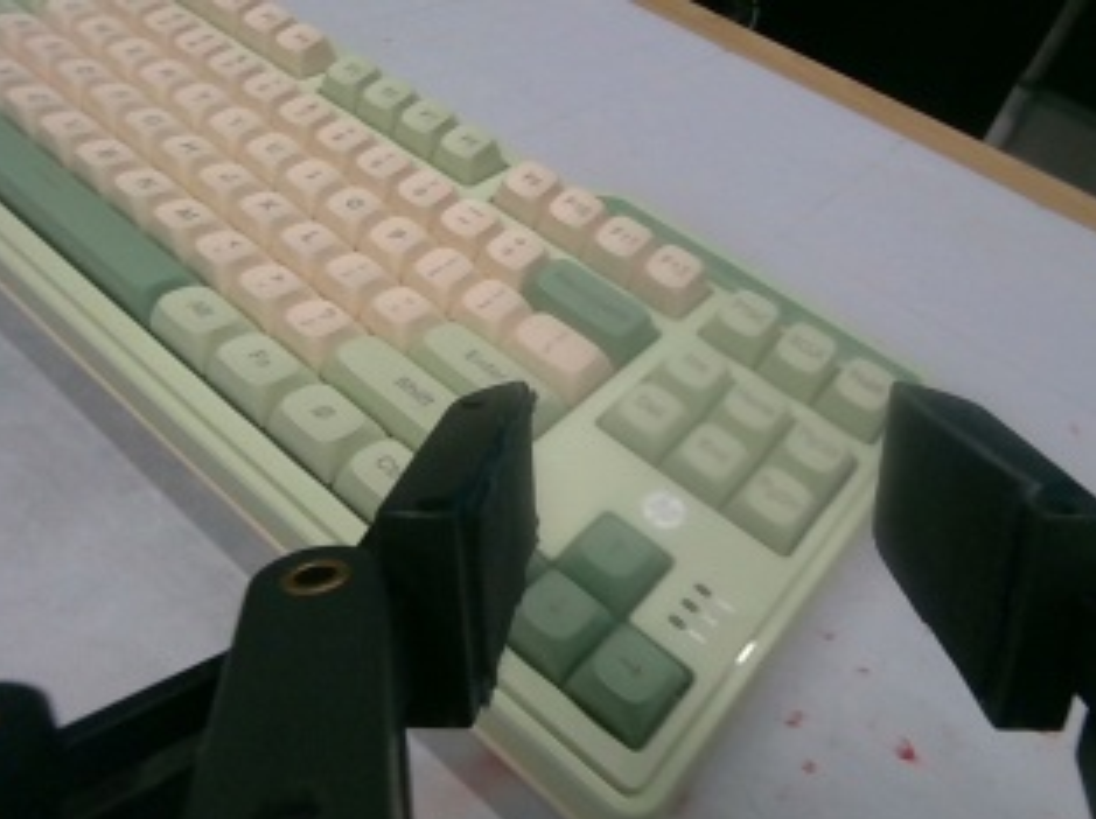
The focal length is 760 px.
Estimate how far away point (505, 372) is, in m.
0.192
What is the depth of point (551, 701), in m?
0.147
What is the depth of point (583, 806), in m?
0.144
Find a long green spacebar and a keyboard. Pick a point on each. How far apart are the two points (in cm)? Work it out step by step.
Long green spacebar: pixel (78, 222), depth ≈ 20.1 cm
Keyboard: pixel (274, 236), depth ≈ 21.4 cm
Offset across the image ≈ 4.6 cm
Depth offset = 21.4 - 20.1 = 1.3 cm
Total distance = sqrt(offset across the image^2 + depth offset^2) = sqrt(4.6^2 + 1.3^2) = 4.8 cm
